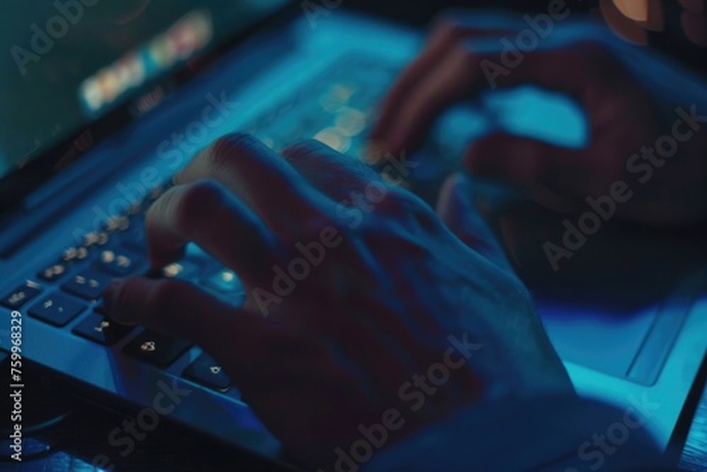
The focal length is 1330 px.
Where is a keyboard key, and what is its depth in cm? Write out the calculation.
Pixel: (156, 348)
Opposite edges: (125, 346), (188, 348)
Span in pixels = sqrt((188 - 125)^2 + (348 - 346)^2) = 63 px
Physical span ≈ 1.7 cm
Depth = focal length * physical span / span in pixels = 1330 * 1.7 / 63 = 35.9 cm
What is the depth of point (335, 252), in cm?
36.1
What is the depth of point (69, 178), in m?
0.424
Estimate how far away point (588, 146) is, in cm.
43.9
